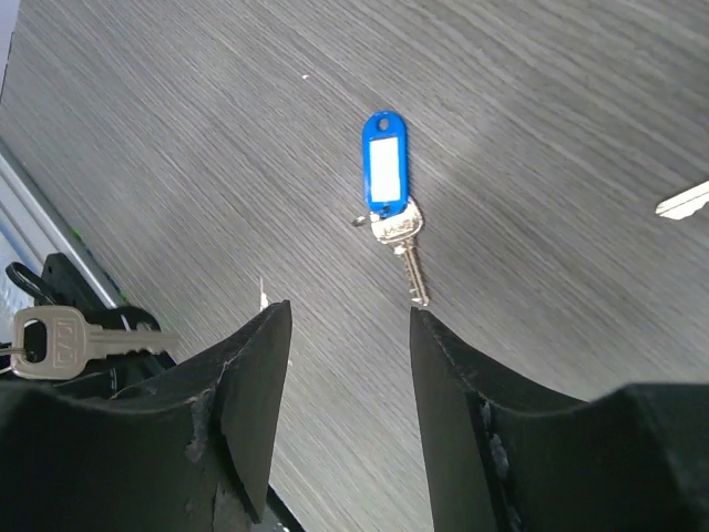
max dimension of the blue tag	4.8 centimetres
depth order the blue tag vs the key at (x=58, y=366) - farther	the key
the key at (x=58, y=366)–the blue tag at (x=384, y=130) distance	24.1 centimetres
